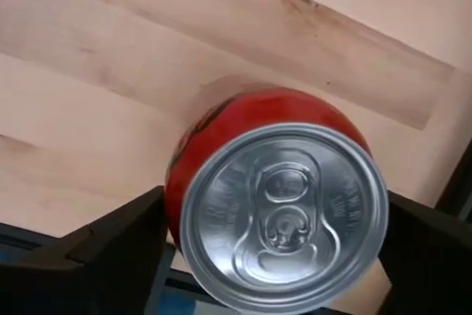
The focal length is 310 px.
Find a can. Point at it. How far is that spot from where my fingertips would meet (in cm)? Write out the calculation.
Where the fingertips would meet: at (271, 196), depth ≈ 10.9 cm
Can: at (276, 189), depth ≈ 6.6 cm
Ahead = object depth − fingertip depth = 6.6 − 10.9 = -4.3 cm
Right of the fingertips ≈ -0.3 cm
Down from the fingertips ≈ -0.9 cm
Total distance = √(ahead² + right² + down²) = √((-4.3)² + (-0.3)² + (-0.9)²) = 4.4 cm
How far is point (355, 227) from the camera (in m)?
0.07
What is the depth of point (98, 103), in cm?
17.8
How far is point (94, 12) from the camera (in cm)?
16.8
